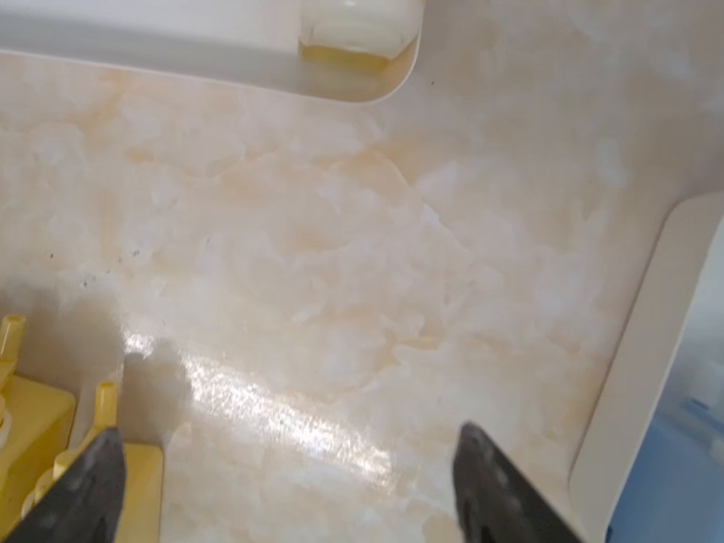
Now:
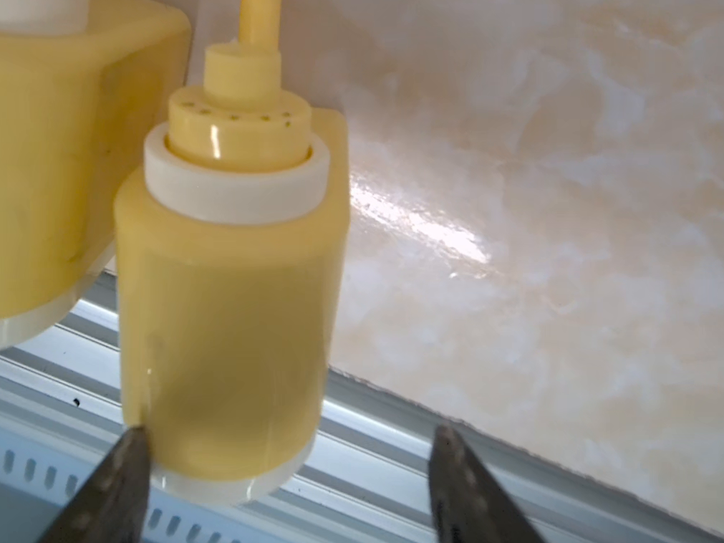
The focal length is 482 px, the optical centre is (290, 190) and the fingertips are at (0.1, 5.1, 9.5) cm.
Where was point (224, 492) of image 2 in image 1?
out of view
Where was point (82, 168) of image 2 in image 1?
out of view
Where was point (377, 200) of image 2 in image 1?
[186, 502]
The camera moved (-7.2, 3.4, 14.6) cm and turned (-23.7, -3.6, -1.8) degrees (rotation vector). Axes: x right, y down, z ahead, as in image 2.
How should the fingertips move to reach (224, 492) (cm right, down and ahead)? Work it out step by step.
In image 1: out of view, so can't triangulate
Depth ~ 9.5 cm
Right of the camera ~ -1.3 cm
Down from the camera ~ 5.5 cm
From the fingertips = (right, down, depth) - fingertips = (-1.3, 5.5, 9.5) - (0.1, 5.1, 9.5) = (-1.4, 0.4, 0.0) cm
Between the fingers? yes
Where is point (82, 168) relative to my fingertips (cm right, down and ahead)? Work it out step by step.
In image 1: out of view, so can't triangulate
Depth ~ 9.2 cm
Right of the camera = (x - centre x) * depth / focal length = (82 - 290) * 9.2 / 482 = -4.0 cm
Down from the camera = (y - centre y) * depth / focal length = (168 - 190) * 9.2 / 482 = -0.4 cm
From the fingertips = (right, down, depth) - fingertips = (-4.0, -0.4, 9.2) - (0.1, 5.1, 9.5) = (-4.1, -5.5, -0.3) cm
Between the fingers? no
